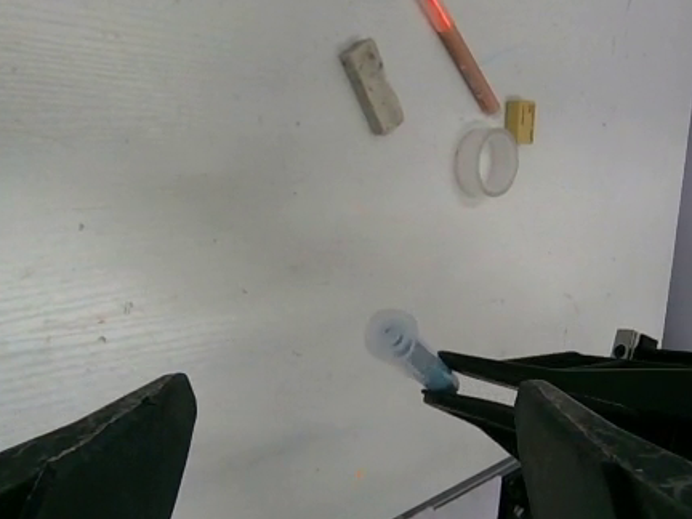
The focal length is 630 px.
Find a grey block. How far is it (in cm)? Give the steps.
Pixel: (362, 64)
Edges: (354, 43), (391, 130)
Size in the image = √((391 − 354)² + (130 − 43)²) = 95 px
Physical size ≈ 5.5 cm
Depth = focal length × physical size / size in the image = 630 × 5.5 / 95 = 36.5 cm
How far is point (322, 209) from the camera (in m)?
0.381
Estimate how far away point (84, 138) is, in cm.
28.2
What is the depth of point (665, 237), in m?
0.719
